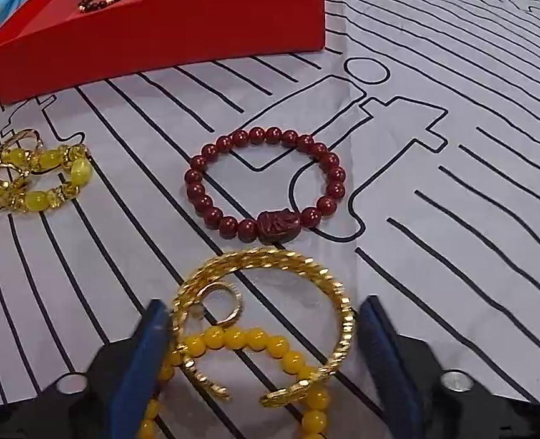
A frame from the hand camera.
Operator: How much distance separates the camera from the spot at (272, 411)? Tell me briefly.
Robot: Around 11.2 cm.
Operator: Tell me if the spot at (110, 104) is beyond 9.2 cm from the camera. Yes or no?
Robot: yes
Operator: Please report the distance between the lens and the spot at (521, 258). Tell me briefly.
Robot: Depth: 12.8 cm.
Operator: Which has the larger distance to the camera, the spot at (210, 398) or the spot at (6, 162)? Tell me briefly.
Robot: The spot at (6, 162) is the more distant one.
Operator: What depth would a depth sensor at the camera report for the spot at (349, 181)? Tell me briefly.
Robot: Around 15.8 cm.
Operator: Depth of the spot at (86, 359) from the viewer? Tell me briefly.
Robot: Maybe 12.7 cm.
